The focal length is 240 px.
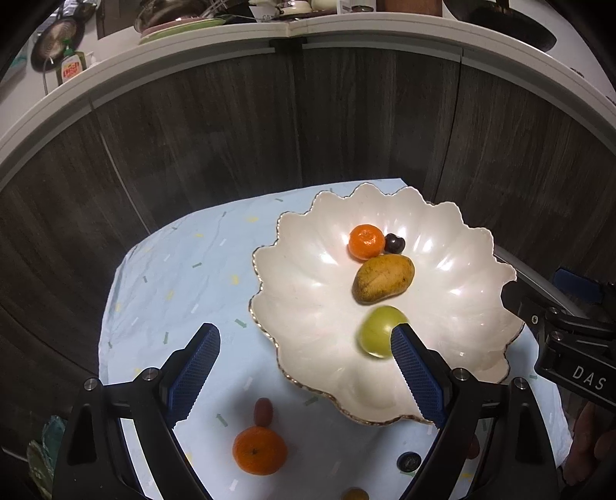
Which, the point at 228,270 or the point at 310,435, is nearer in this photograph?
the point at 310,435

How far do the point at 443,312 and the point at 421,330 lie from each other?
39mm

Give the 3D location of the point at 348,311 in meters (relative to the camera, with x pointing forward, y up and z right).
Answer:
(0.250, -0.055, 0.047)

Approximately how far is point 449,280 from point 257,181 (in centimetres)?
48.5

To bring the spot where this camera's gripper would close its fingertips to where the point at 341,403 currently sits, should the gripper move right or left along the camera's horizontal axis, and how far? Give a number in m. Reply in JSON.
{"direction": "right", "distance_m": 0.026}

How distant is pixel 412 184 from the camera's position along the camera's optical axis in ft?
1.43

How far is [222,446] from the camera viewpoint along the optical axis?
16.3 cm

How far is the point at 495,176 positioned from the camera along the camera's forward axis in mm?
290

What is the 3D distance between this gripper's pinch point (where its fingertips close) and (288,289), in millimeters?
123

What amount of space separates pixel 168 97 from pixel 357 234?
0.40 metres

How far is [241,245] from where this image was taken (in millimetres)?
333

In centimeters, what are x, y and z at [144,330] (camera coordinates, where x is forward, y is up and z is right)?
(24.1, -8.9, -20.5)

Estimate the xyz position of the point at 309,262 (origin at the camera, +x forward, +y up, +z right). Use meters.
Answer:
(0.283, -0.001, 0.005)

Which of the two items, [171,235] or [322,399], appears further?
[171,235]

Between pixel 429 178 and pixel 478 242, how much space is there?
217 millimetres

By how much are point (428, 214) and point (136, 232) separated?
51.0 cm

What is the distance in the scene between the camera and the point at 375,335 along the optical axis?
0.19 m

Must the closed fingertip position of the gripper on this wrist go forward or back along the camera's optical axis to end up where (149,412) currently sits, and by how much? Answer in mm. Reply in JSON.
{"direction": "back", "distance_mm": 82}

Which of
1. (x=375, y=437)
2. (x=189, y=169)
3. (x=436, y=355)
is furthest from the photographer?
(x=189, y=169)

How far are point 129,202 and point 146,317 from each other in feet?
0.77

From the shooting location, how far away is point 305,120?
0.52 m

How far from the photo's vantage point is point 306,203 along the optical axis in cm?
38.6

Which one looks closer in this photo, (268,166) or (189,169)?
(189,169)

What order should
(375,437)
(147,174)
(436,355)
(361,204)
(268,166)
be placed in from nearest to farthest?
(436,355) < (375,437) < (361,204) < (147,174) < (268,166)

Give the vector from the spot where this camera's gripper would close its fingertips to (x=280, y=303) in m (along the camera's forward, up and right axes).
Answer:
(0.098, -0.006, -0.024)

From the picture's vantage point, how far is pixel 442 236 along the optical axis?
274mm

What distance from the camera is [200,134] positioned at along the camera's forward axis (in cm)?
38.5
